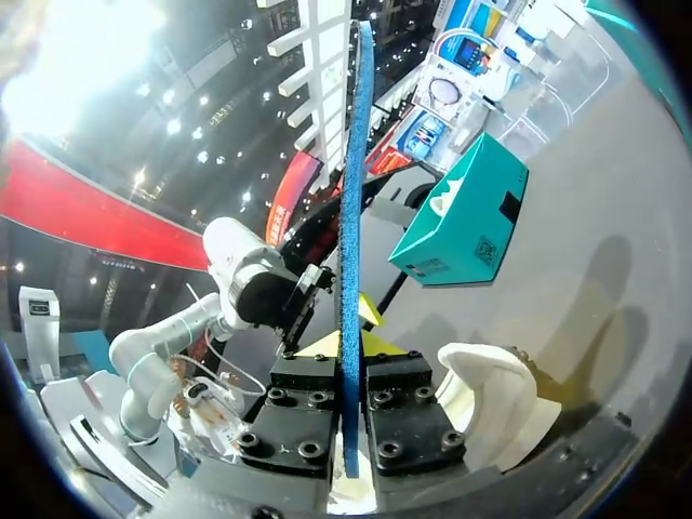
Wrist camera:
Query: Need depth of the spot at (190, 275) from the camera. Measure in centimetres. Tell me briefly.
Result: The camera sees the spot at (190, 275) at a depth of 571.3 centimetres.
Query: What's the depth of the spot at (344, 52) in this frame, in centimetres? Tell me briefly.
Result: In camera coordinates, the spot at (344, 52) has a depth of 551.5 centimetres.
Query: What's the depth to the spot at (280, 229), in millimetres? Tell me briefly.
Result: The spot at (280, 229) sits 6867 millimetres from the camera.
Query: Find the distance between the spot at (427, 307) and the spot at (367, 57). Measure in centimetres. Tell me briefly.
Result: A string stretched from the spot at (427, 307) to the spot at (367, 57) would measure 56.2 centimetres.
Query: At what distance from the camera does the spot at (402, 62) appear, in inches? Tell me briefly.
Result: The spot at (402, 62) lies at roughly 263.1 inches from the camera.
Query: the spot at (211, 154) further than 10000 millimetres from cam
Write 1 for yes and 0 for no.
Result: 0
